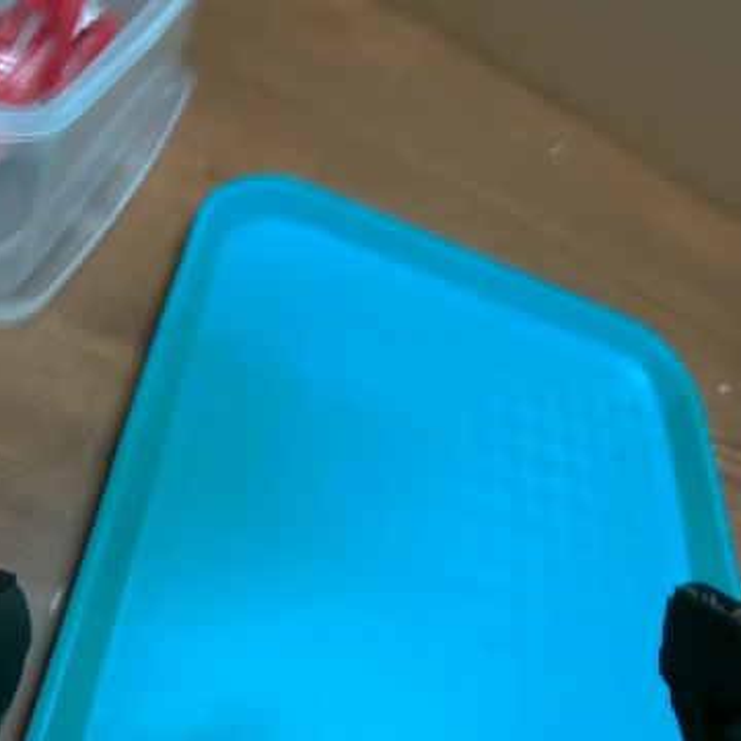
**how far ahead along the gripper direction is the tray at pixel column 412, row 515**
16.0cm

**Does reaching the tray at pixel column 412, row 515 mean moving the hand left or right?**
Right

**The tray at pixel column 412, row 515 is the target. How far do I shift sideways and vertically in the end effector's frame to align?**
2.7cm to the right, 10.9cm down

